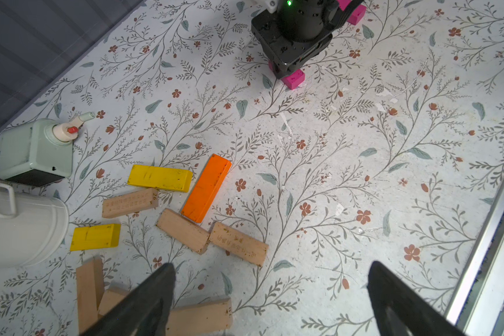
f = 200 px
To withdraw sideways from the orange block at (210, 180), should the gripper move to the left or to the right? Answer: right
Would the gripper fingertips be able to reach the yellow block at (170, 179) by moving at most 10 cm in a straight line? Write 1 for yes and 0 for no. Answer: 0
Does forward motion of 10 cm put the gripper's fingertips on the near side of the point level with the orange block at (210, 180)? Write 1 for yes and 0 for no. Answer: 1
